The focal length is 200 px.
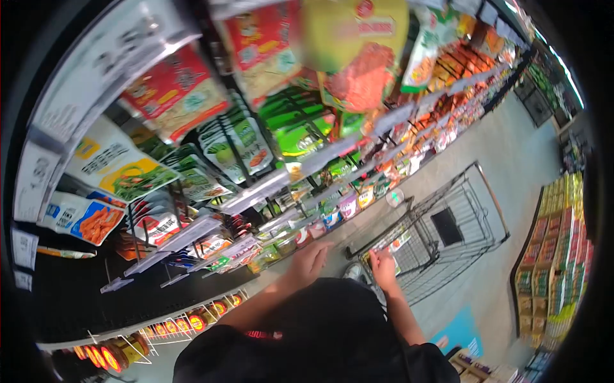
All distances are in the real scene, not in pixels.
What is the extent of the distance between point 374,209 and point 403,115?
132.8 cm

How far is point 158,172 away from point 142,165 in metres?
0.024

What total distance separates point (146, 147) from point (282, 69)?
0.662 feet

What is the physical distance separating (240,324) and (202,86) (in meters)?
0.462

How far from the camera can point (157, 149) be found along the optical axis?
216 mm

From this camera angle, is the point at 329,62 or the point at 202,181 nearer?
the point at 329,62

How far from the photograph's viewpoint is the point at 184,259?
1.679 feet

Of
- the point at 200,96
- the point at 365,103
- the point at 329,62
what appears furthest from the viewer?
the point at 365,103

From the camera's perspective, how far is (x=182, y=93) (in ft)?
0.488

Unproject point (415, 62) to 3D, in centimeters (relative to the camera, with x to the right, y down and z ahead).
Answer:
(16.1, -18.5, 18.8)

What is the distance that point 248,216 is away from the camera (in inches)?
34.65

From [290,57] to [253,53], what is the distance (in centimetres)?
5.2

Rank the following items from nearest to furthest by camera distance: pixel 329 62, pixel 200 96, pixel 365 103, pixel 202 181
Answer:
pixel 200 96 → pixel 329 62 → pixel 365 103 → pixel 202 181

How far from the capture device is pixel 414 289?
794mm

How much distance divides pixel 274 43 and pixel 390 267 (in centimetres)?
59.1

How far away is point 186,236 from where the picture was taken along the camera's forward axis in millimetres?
241

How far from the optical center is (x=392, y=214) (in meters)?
1.540

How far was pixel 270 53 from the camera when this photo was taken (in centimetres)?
15.7

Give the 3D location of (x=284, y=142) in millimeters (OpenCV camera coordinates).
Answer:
(-24, -91, 325)

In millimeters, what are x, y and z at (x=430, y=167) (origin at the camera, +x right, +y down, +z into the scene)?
(1215, -267, 1504)

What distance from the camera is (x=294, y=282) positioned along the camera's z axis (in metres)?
0.404
